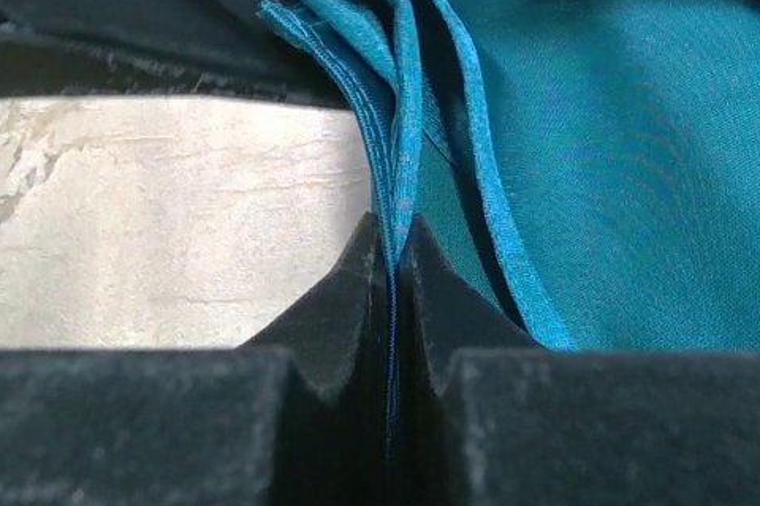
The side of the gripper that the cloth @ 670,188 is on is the right.
